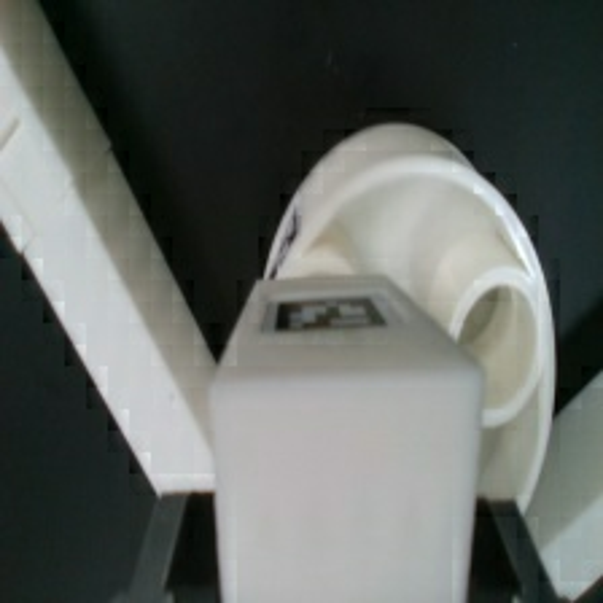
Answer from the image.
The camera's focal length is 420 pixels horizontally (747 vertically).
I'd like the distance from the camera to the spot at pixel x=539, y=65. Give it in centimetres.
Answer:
15.3 cm
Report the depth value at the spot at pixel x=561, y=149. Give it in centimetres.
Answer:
15.9 cm
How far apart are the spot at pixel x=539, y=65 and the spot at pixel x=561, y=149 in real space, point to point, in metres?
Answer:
0.021 m
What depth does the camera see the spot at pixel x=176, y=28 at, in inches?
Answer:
5.7 in
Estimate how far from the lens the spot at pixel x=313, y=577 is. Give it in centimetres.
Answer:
6.1 cm
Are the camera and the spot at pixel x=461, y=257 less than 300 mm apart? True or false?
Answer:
true
